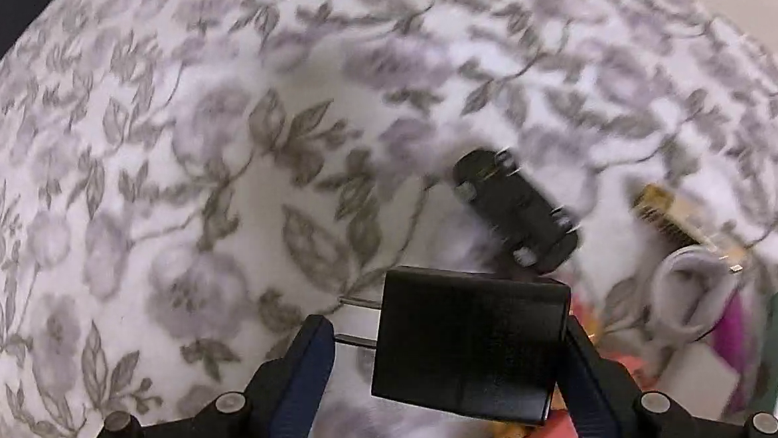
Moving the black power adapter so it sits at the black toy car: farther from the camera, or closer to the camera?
Farther.

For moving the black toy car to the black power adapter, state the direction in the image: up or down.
Down.

